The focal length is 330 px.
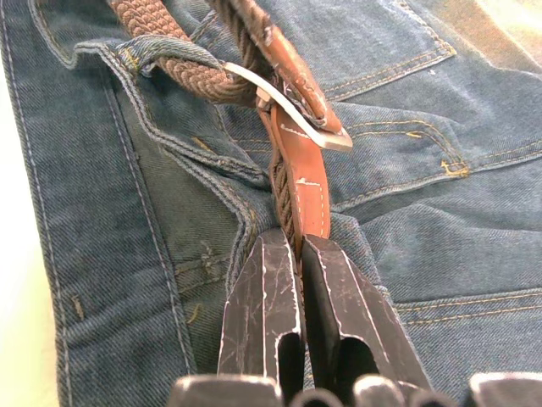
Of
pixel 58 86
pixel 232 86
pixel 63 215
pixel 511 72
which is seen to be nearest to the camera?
pixel 232 86

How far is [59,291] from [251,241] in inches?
3.10

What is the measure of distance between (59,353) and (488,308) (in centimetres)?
18.7

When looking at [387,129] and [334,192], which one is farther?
[387,129]

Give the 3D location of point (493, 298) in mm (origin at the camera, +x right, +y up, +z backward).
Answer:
(112, -49, -166)

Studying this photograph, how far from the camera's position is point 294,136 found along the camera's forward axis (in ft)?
0.348

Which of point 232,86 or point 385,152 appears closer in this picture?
point 232,86

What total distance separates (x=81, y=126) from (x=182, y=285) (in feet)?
0.298

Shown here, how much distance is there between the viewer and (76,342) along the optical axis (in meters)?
0.117

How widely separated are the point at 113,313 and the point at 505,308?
18.2 cm

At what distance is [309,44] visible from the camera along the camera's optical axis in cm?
22.1

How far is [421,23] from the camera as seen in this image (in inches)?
10.06

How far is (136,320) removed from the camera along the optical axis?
121mm

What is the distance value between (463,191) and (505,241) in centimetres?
3.4

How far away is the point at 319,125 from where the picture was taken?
0.100 metres

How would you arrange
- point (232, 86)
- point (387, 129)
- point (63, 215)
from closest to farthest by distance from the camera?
point (232, 86)
point (63, 215)
point (387, 129)

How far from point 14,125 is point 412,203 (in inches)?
7.84

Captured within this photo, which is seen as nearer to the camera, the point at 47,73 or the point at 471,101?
the point at 47,73

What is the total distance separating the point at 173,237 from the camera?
0.138 metres

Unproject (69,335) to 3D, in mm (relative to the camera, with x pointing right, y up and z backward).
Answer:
(-72, -48, -118)

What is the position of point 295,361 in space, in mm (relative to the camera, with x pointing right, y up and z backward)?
(4, -29, -60)

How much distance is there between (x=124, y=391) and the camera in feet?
0.362

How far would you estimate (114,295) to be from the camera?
125 mm
